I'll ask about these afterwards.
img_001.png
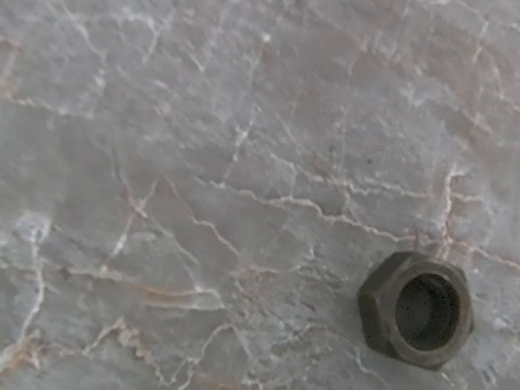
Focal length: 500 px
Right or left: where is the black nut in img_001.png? right
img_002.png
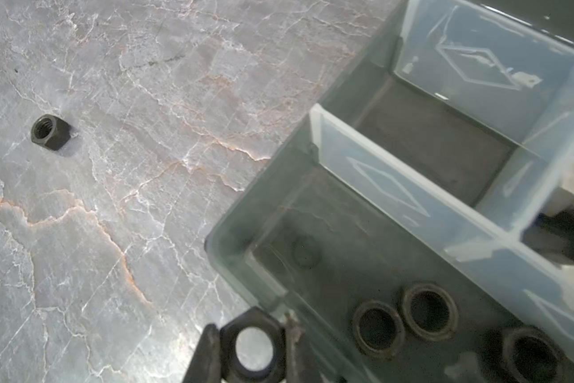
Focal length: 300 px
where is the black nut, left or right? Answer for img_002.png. left
